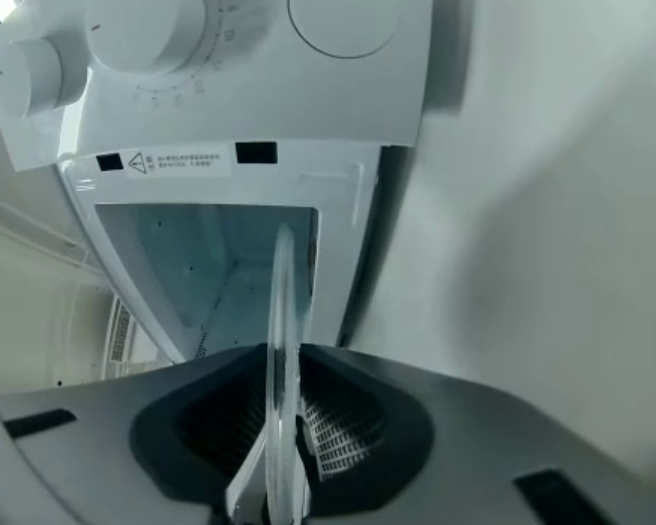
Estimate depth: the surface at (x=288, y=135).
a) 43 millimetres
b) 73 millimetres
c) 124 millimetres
b)
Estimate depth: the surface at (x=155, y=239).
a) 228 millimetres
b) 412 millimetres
a)
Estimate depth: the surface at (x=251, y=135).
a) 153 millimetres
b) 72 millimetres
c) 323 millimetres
b)
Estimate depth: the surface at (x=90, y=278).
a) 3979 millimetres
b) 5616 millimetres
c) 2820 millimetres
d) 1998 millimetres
d)
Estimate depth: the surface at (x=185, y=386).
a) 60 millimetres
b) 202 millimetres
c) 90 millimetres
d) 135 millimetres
a)
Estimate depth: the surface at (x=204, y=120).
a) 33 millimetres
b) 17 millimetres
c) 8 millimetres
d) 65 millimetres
d)
